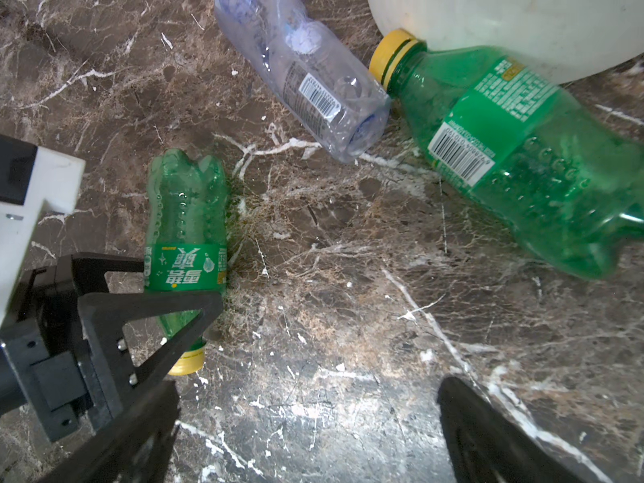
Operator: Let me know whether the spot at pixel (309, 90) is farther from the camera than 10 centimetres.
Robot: Yes
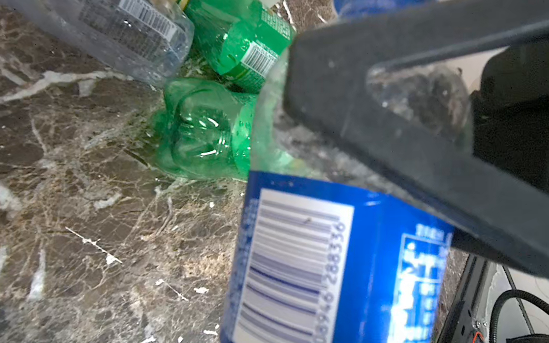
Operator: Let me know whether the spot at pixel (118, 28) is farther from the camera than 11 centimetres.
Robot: Yes
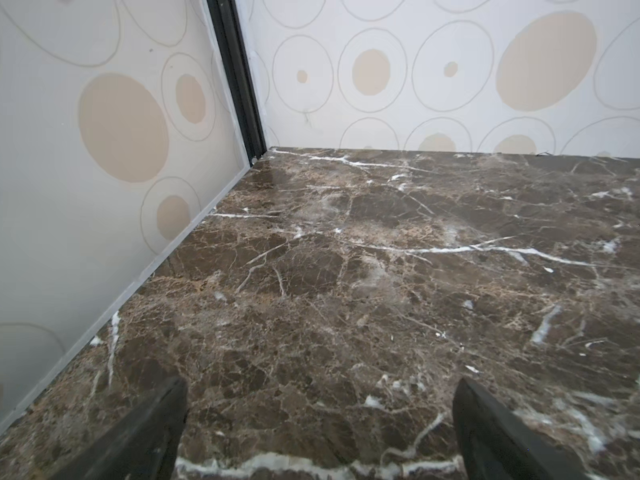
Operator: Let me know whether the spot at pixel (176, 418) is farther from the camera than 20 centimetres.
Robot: No
